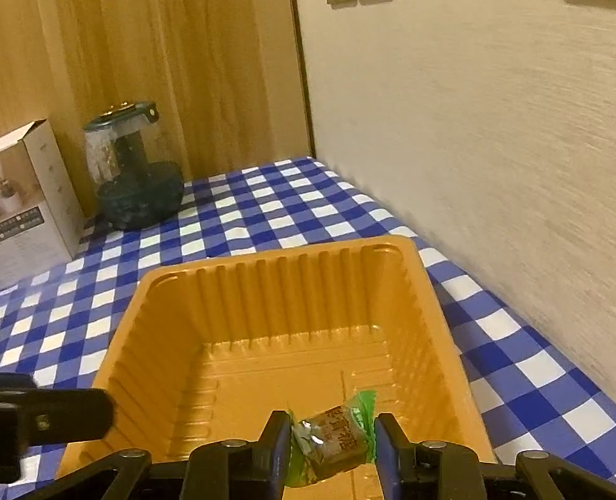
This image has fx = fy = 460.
Between the spot at pixel (359, 435) and the spot at pixel (12, 309), the one that lies farther from the camera is the spot at pixel (12, 309).
Between the spot at pixel (37, 31) and the spot at pixel (552, 59), the nearer to the camera turns out to be the spot at pixel (552, 59).
The distance from the camera to the spot at pixel (494, 419) is 26.2 cm.
From the lens, the spot at pixel (462, 218) is about 40.2 cm away.
The range from the camera to the spot at pixel (229, 262) is 35.9 cm.
